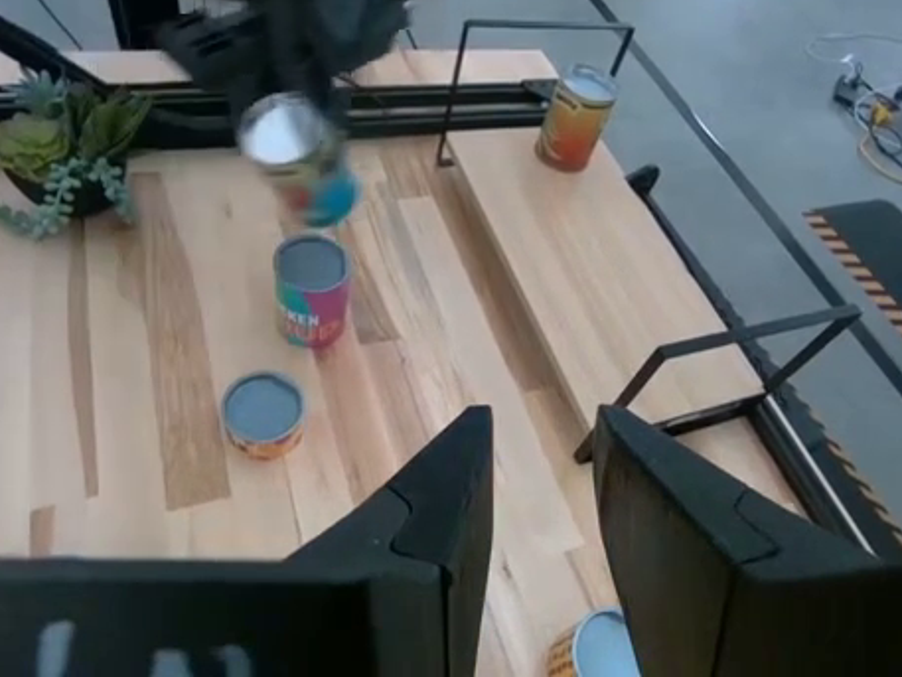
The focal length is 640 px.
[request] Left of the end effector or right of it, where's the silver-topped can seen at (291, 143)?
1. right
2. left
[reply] 2
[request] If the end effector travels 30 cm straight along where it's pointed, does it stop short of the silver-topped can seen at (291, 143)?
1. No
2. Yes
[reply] 2
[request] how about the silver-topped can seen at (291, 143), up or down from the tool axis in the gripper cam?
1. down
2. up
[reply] 2
